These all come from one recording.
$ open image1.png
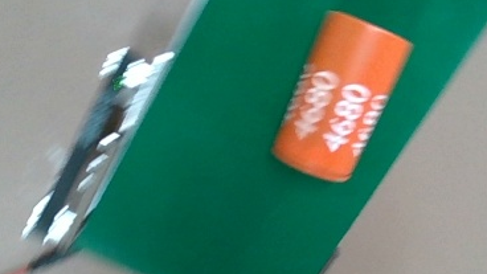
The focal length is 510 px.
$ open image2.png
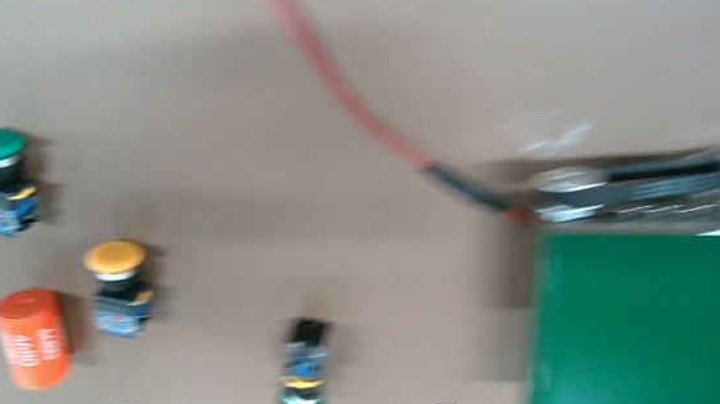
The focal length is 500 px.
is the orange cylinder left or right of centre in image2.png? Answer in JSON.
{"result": "left"}
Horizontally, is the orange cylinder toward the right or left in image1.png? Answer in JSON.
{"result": "right"}
